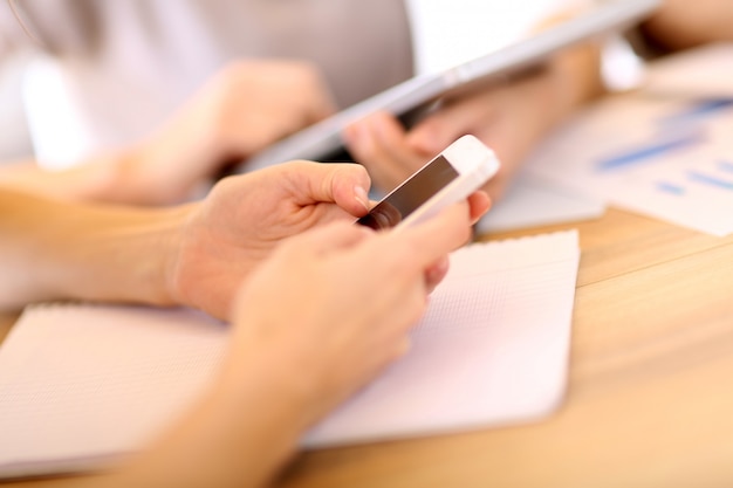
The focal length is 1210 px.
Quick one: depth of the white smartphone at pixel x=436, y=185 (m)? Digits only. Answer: 0.706
